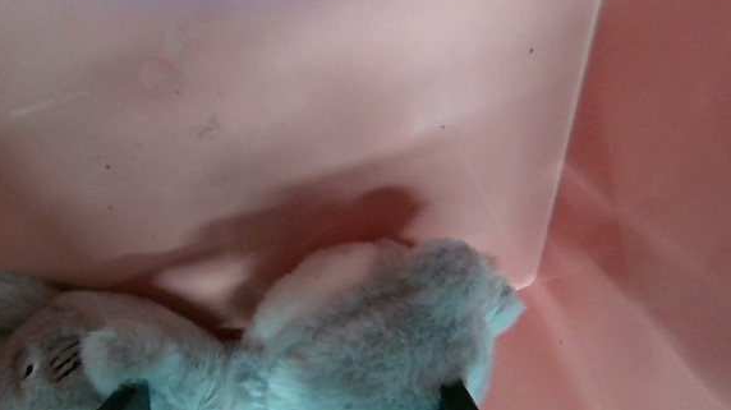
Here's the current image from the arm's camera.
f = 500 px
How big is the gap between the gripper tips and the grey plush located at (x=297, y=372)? Around 3.3 centimetres to the grey plush located at (x=297, y=372).
